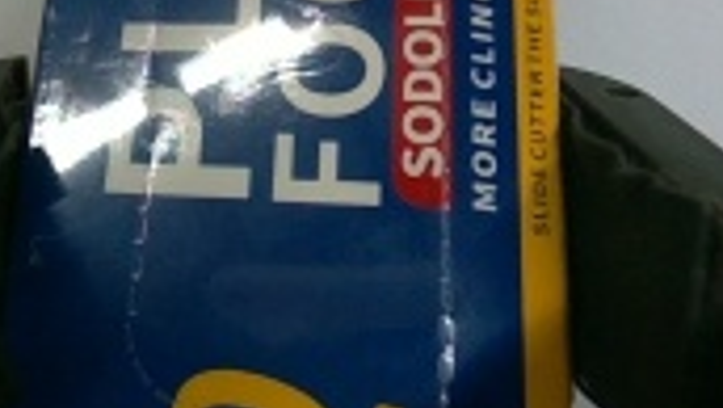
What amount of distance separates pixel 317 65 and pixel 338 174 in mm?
12

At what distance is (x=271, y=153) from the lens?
0.294ft

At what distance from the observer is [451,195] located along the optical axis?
0.090 m

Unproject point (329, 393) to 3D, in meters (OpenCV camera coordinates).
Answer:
(-0.003, 0.017, 0.085)

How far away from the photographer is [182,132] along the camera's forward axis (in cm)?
9.0

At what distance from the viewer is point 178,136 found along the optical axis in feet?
0.295

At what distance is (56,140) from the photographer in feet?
0.294

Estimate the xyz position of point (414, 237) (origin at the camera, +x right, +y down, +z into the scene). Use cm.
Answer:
(0.5, 0.3, 8.9)

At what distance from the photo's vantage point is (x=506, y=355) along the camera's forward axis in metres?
0.087

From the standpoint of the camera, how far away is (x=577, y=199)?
92 millimetres

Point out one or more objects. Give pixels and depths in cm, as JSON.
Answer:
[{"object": "box", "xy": [292, 119], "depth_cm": 9.1}]

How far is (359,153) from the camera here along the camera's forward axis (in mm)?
90

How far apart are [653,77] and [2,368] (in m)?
0.109

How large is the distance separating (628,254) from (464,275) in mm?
14

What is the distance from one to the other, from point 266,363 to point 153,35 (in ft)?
0.115
